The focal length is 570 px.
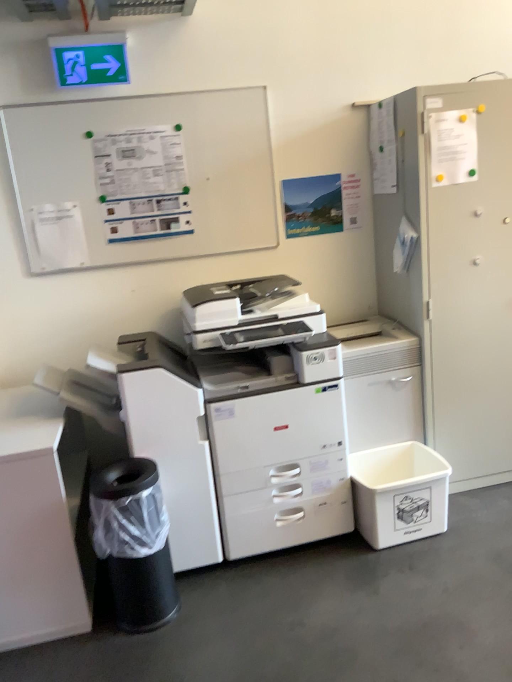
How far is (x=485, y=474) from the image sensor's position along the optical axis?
2840 millimetres

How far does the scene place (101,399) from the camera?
241cm

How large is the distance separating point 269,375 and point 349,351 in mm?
381

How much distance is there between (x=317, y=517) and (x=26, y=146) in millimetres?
2077

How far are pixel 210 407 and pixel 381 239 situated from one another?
1259 millimetres

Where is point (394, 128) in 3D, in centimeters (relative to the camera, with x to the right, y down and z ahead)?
(62, -92, 253)

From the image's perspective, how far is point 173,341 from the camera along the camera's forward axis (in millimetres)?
2742

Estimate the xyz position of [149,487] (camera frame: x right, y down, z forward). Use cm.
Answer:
(-39, 57, 208)

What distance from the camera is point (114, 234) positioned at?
8.78 ft

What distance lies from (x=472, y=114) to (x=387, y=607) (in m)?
2.02

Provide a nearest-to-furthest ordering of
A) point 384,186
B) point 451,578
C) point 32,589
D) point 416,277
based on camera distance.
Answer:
1. point 32,589
2. point 451,578
3. point 416,277
4. point 384,186

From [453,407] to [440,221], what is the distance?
89 cm

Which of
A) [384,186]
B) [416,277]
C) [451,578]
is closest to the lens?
[451,578]

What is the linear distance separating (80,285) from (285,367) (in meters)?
1.09

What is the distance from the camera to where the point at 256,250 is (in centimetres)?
285

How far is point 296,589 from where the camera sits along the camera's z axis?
7.44ft

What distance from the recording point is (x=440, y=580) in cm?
222

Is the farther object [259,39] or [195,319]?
[259,39]

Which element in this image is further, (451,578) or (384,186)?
(384,186)

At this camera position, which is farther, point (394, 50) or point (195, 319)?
point (394, 50)

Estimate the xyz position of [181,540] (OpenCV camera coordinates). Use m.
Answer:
(-0.30, 0.86, 2.35)

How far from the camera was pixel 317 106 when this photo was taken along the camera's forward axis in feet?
9.06

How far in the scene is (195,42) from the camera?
101 inches
